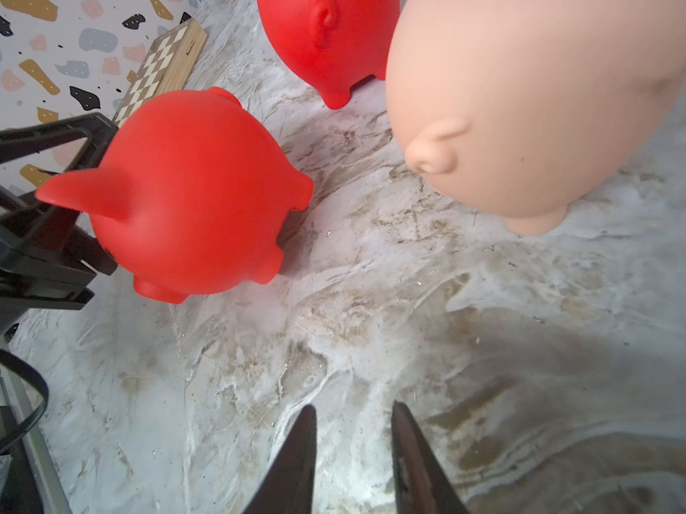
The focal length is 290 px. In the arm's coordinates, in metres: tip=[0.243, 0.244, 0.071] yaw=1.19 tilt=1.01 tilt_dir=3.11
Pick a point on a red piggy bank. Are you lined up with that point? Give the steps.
Red piggy bank: at (195, 186)
Going straight down, the gripper lands at: (412, 416)
Error right in the image ≈ -0.067 m
Error up in the image ≈ 0.090 m
Image right, in the arm's axes = (cos(yaw), sin(yaw)) = (cos(1.19), sin(1.19)) = (0.372, 0.928)
Image up, in the arm's axes = (-sin(yaw), cos(yaw)) = (-0.928, 0.372)
Move = error right × image right + error up × image up = -0.067 × (0.372, 0.928) + 0.090 × (-0.928, 0.372) = (-0.108, -0.029) m
Target = tip + move = (0.243, 0.244) + (-0.108, -0.029) = (0.135, 0.215) m
Length of the move = √((-0.108)² + (-0.029)²) = 0.112 m
Lined up (within 0.02 m)? 0.112 ≥ 0.02, so no
